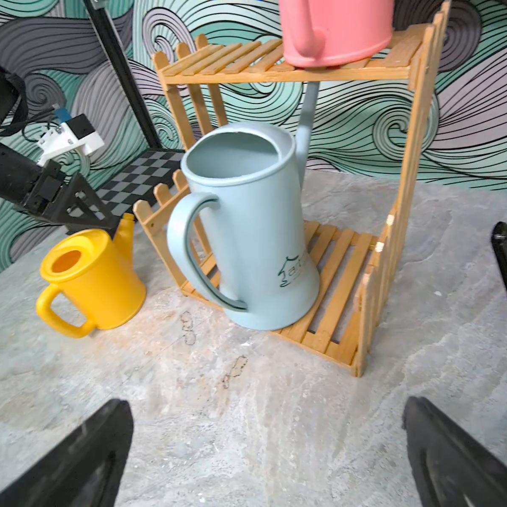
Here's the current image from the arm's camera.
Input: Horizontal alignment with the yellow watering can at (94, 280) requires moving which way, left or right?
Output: Left.
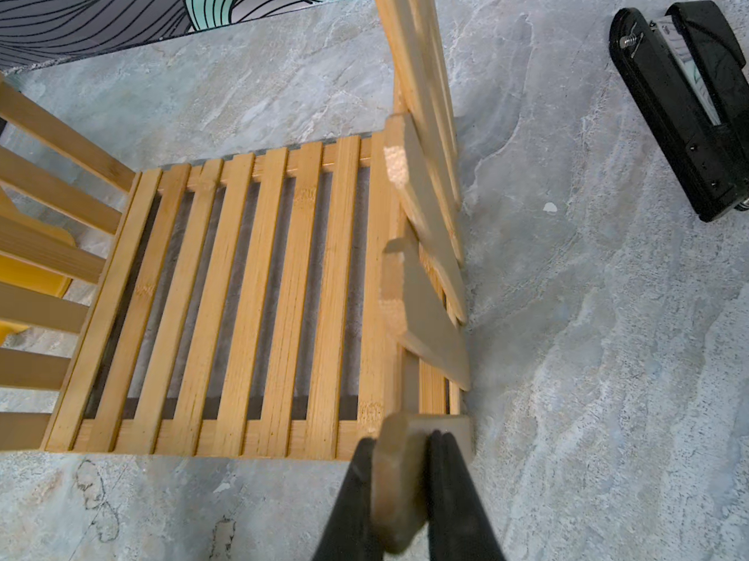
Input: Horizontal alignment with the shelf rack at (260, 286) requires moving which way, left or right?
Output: Left.
